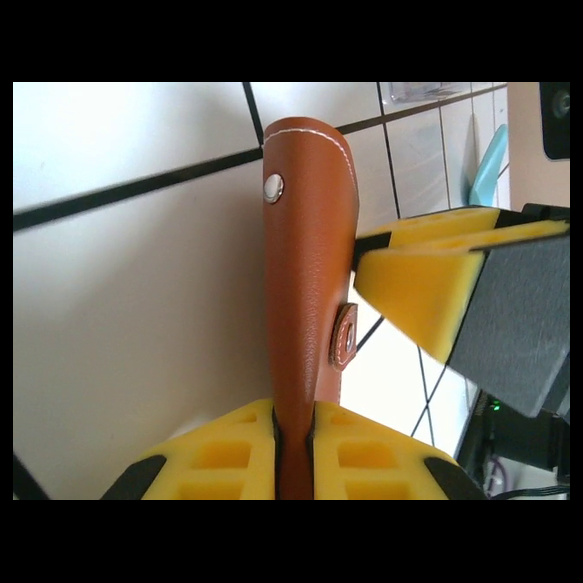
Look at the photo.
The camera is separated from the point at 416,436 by 24.7 cm.
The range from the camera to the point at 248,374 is 11.8 cm.
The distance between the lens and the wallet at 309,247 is 7.5 cm.
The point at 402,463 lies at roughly 6.1 cm from the camera.
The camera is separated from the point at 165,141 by 9.1 cm.
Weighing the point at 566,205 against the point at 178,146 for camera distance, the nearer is the point at 178,146.
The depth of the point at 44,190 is 7.1 cm.
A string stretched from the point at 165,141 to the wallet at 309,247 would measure 5.1 cm.
